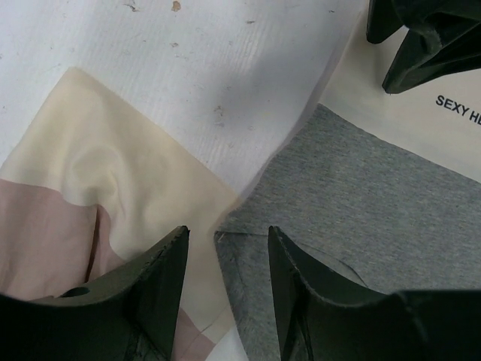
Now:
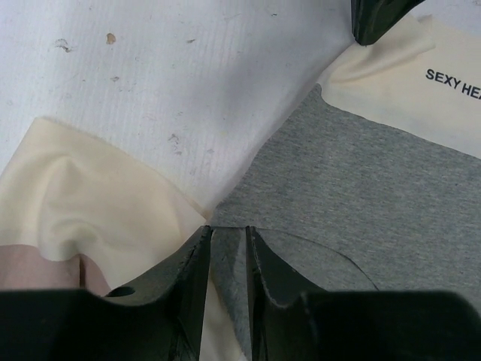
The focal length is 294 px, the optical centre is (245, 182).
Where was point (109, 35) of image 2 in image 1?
[175, 3]
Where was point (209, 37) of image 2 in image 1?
[268, 21]
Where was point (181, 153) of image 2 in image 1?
[223, 126]
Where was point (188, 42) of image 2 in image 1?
[247, 22]
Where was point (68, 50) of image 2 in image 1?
[134, 10]
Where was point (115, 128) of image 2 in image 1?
[165, 92]
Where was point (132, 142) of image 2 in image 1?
[180, 108]
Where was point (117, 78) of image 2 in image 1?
[176, 44]
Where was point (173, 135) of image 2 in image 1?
[218, 107]
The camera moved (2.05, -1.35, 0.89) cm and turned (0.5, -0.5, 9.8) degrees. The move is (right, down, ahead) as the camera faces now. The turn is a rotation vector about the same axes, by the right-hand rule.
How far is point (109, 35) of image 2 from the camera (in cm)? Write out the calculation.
Match in image 1: (175, 3)
Lens distortion: small
With the camera's turn undone = (175, 3) rotated by (-0.5, 0.5, -9.8) degrees = (149, 21)
Shift in x = 149 - 109 = 40 px
Pixels from centre = 149 - 245 = -96 px
Depth = (focal length * move right - pixels from centre * move ahead) / shift = (294 * 2.05 - (-96) * 0.89) / 40 = (602.7 - (-85.44)) / 40 = 688.14 / 40 = 17.2 cm
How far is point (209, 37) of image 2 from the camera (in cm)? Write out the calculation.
Match in image 1: (268, 21)
Lens distortion: small
With the camera's turn undone = (268, 21) rotated by (-0.5, 0.5, -9.8) degrees = (243, 22)
Shift in x = 243 - 209 = 34 px
Pixels from centre = 243 - 245 = -2 px
Depth = (focal length * move right - pixels from centre * move ahead) / shift = (294 * 2.05 - (-2) * 0.89) / 34 = (602.7 - (-1.78)) / 34 = 604.48 / 34 = 17.8 cm
